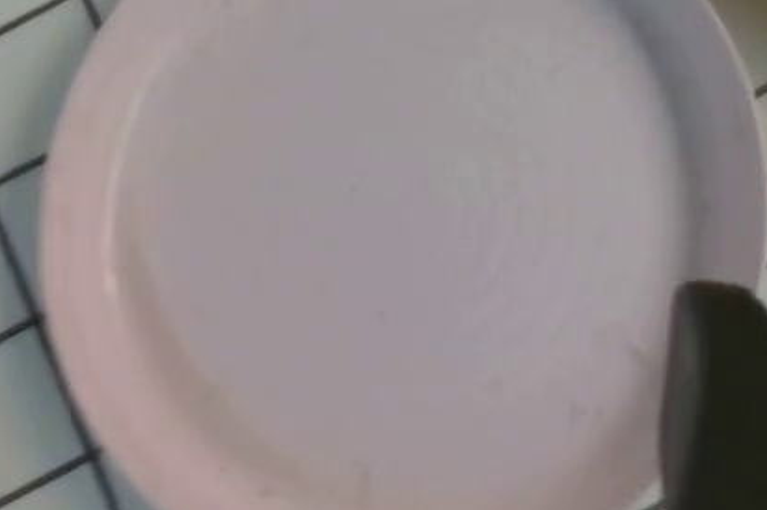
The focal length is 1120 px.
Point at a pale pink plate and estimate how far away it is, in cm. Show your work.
Pixel: (386, 194)
Endpoints: (41, 209), (764, 209)
Apparent span = 764 - 41 = 723 px
Real span ~ 19.2 cm
Distance = focal length * real span / apparent span = 1120 * 19.2 / 723 = 29.7 cm
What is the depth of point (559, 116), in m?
0.312
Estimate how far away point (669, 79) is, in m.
0.310
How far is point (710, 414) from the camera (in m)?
0.083
